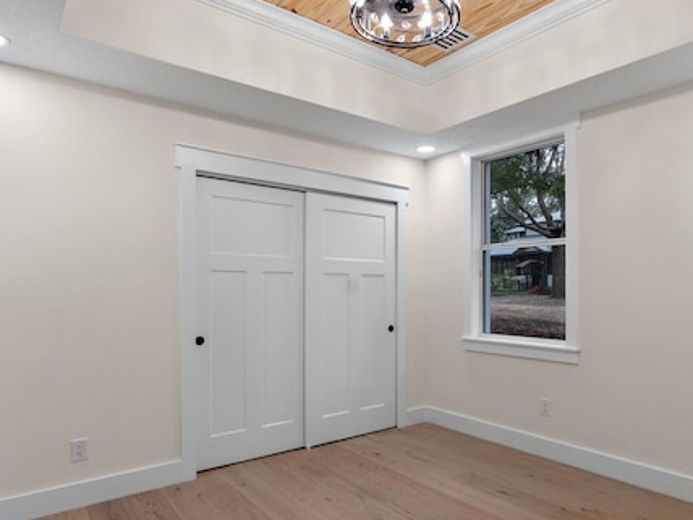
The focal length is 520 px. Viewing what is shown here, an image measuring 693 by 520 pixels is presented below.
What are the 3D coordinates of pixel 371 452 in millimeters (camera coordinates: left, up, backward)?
(-193, -1431, -3780)

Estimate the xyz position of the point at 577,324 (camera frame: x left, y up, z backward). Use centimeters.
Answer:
(-157, -44, -335)

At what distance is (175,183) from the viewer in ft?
11.5

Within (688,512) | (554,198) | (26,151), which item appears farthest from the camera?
(554,198)

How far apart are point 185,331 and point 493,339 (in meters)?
2.25

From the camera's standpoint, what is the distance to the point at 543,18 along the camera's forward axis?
3141 millimetres

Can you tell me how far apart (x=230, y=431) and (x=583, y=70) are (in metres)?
3.23

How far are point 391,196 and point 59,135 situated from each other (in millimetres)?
2367

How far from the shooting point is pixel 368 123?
12.4 feet

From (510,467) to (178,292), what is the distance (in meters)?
2.48

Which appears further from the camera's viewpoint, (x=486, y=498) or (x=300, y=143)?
(x=300, y=143)

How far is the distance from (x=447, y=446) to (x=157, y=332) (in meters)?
2.21

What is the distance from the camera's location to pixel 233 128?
3724 mm

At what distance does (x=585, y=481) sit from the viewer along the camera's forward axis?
3.04m

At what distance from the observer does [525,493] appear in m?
2.93

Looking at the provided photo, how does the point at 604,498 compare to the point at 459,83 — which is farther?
the point at 459,83

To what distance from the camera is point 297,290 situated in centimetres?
401

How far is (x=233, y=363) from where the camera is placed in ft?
12.1

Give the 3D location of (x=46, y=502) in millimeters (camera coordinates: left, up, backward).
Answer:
(1603, -1320, -2974)

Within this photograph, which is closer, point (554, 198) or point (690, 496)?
point (690, 496)

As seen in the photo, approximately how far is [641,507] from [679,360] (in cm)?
87

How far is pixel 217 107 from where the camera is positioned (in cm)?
359

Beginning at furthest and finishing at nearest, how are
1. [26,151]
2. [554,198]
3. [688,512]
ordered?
[554,198] → [26,151] → [688,512]
